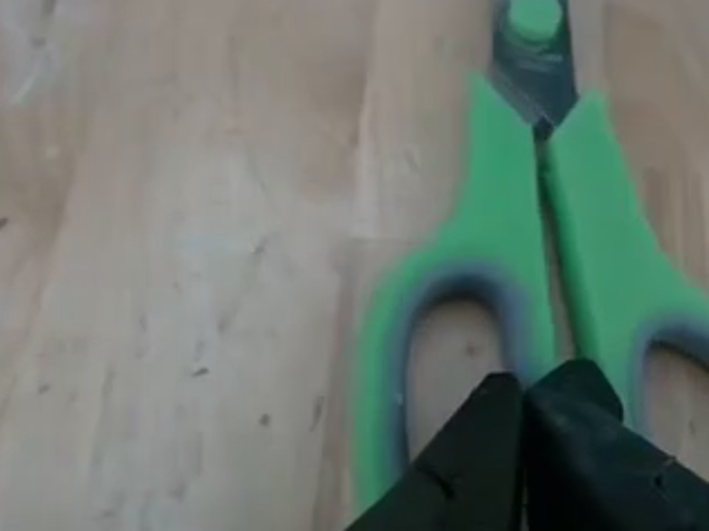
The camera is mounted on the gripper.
Q: If you measured straight from the green scissors at (586, 284) to pixel (138, 181) with a ruler, what would you get?
A: Roughly 7.4 cm.
Q: How far are pixel (516, 82) and pixel (356, 365) from each other?
A: ~6.0 cm
Q: How far would I have to move to get from pixel (656, 73) to pixel (658, 421) in a straight line?
A: Just about 6.7 cm.
Q: Report the depth value at the green scissors at (586, 284).
A: 11.4 cm.
Q: What depth would a depth sensor at the camera report for pixel (658, 421)?
A: About 11.0 cm.
Q: What's the range from the camera to pixel (635, 3)?
A: Depth: 14.0 cm.
Q: What depth would a depth sensor at the camera report for pixel (669, 322)?
A: Depth: 11.2 cm.
